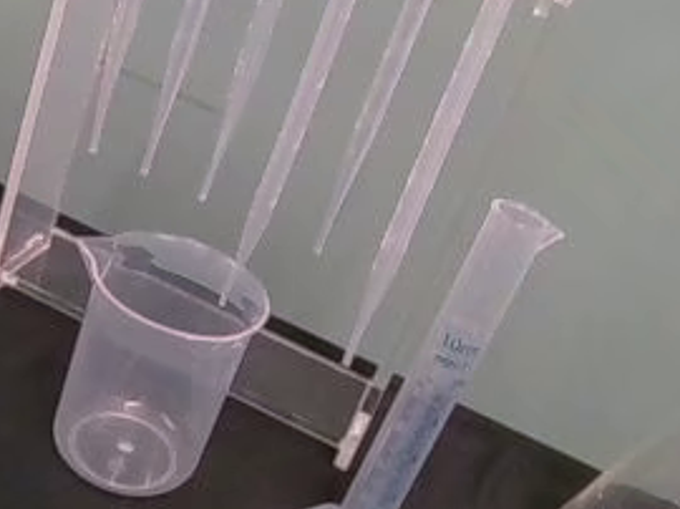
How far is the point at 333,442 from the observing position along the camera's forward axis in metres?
0.38

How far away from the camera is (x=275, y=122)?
65.6 centimetres

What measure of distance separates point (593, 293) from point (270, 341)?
335 mm

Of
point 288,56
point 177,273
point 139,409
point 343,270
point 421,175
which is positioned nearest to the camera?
point 139,409

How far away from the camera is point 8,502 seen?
29.1 cm

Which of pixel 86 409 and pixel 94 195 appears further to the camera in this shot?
pixel 94 195

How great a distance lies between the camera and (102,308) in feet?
0.93

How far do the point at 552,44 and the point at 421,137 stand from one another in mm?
99

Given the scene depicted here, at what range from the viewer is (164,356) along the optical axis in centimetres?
28.3

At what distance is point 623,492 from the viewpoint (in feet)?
1.04

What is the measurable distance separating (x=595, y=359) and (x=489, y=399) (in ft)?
0.26

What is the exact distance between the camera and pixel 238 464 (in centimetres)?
34.6

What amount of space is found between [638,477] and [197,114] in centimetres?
43.1

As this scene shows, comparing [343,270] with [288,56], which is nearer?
[288,56]

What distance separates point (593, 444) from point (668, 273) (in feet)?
0.46

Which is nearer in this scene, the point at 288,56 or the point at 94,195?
the point at 288,56

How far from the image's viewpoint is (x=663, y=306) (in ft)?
2.20

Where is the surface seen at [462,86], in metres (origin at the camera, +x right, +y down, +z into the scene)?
(0.040, -0.056, 0.332)

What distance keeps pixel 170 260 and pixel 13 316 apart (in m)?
0.08

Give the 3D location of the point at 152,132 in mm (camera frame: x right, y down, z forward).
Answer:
(-132, -86, 685)

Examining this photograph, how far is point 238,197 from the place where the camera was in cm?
68.2

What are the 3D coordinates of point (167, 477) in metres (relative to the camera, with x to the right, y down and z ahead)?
(-0.055, 0.070, 0.314)

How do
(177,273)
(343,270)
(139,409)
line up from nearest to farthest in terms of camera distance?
1. (139,409)
2. (177,273)
3. (343,270)
